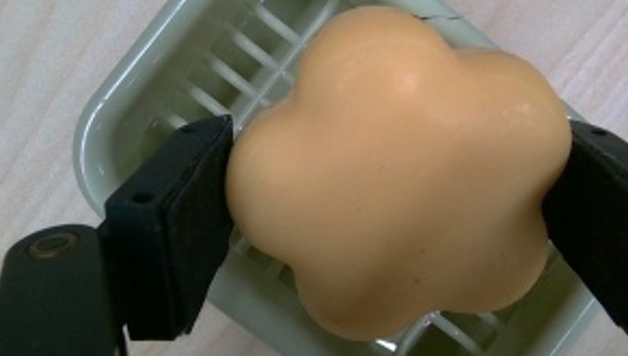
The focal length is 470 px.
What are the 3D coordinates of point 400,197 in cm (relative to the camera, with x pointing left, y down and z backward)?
(-1.3, 0.3, -7.1)

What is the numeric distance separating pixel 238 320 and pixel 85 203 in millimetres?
62

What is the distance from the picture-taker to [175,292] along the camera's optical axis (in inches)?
2.88

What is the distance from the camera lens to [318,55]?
7.3 cm

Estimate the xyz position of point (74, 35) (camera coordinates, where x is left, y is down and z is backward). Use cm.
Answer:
(6.8, -4.1, -13.8)

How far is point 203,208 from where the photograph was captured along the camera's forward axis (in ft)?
0.269

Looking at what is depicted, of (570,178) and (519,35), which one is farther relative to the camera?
(519,35)

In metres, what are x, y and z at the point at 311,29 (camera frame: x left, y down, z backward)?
(0.000, -0.040, -0.123)

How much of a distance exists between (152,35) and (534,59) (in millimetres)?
106

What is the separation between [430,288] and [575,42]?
10.1cm

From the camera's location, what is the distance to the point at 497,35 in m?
0.134

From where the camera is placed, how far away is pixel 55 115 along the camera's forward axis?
13.9 cm

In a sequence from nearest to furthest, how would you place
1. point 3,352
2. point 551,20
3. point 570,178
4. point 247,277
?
point 3,352 → point 570,178 → point 247,277 → point 551,20

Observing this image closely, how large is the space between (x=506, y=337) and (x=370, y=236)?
64 mm

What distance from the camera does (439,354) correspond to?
124mm

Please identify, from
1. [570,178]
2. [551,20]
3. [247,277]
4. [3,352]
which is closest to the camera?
[3,352]

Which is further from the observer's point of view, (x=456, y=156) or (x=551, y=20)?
(x=551, y=20)

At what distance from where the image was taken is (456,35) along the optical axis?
0.107m

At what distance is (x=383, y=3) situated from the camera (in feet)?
0.355

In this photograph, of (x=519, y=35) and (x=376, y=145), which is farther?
(x=519, y=35)

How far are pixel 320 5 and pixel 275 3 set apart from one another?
0.039 ft

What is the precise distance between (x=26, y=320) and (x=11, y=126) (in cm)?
10.2

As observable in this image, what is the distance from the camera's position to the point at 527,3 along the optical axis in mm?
132
